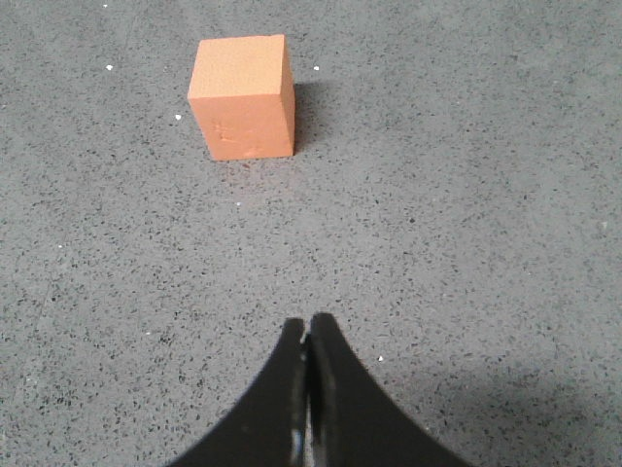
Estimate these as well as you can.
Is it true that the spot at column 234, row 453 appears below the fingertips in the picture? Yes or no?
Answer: yes
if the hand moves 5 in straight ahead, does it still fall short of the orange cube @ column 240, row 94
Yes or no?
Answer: yes
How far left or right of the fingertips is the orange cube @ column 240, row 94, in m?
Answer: 0.047 left
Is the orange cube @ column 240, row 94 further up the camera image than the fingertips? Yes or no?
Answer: yes
